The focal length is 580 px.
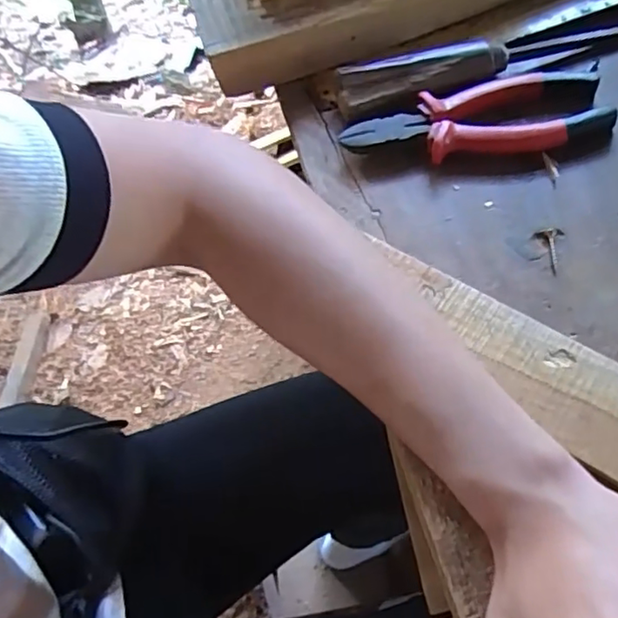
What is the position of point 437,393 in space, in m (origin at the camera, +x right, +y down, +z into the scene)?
(0.066, 0.042, 0.279)

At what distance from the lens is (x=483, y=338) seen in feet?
1.082

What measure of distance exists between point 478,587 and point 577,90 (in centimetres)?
33.9

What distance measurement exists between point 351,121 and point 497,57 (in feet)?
0.383

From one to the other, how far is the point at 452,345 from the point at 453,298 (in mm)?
45

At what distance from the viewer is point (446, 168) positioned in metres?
0.396

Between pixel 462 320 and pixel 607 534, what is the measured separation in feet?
0.479

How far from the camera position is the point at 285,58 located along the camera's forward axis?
442 mm

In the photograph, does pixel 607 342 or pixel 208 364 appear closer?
pixel 607 342

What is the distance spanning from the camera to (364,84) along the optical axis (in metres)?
0.413

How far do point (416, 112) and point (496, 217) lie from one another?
0.304ft

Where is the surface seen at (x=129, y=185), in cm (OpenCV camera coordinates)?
(-8.6, -6.1, 31.9)

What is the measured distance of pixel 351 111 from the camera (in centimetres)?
41.3

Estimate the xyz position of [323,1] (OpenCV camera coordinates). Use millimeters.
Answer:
(16, -224, 445)

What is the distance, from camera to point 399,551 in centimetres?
93.4

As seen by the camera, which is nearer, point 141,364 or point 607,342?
point 607,342

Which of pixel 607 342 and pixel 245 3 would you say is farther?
pixel 245 3

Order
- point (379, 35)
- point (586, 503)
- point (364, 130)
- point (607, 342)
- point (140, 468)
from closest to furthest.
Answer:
point (586, 503), point (607, 342), point (364, 130), point (379, 35), point (140, 468)

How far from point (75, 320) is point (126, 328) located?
0.132 m

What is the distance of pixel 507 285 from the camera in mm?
354

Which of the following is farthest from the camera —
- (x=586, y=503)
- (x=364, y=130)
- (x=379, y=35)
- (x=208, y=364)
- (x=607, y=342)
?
(x=208, y=364)

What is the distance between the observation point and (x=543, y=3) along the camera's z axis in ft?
1.465

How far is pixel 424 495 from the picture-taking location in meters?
0.309
